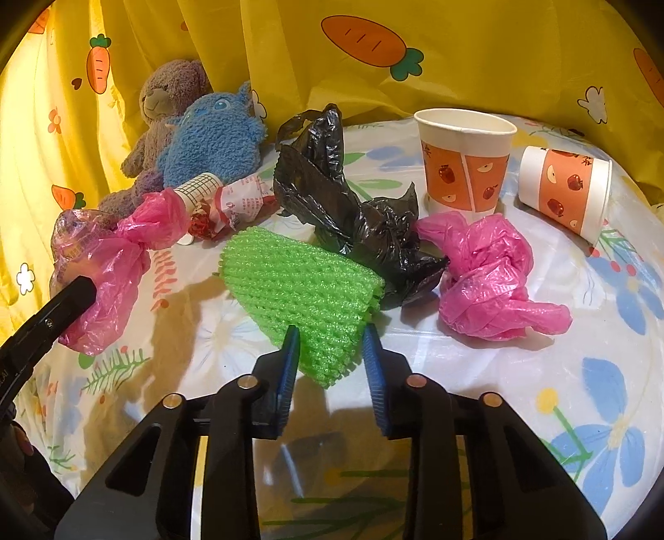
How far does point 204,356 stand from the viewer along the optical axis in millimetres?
156

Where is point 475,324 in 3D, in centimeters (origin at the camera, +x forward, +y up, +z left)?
(10.1, -2.4, -6.6)

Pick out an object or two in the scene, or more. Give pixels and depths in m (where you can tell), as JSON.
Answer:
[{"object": "black plastic bag", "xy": [353, 216], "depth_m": 0.130}, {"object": "green foam net", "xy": [299, 287]}]

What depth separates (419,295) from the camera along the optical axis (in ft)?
0.39

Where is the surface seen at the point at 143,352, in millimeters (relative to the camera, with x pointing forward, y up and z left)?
(171, -70, 162)

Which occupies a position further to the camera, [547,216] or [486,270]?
[547,216]

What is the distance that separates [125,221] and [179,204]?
0.135 ft

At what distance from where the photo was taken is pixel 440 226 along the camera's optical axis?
5.12 inches

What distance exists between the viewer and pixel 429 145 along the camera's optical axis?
0.448ft

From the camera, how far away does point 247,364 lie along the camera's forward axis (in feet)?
0.48

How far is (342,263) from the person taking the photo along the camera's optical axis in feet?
0.39

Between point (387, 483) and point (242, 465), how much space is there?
73 mm

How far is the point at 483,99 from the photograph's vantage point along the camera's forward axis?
10.20 inches

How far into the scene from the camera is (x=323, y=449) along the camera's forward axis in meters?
0.10

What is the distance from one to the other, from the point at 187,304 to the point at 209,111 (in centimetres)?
31.3

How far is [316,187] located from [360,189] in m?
0.12

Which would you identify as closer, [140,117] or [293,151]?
[293,151]

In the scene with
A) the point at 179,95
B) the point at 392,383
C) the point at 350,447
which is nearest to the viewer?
the point at 392,383
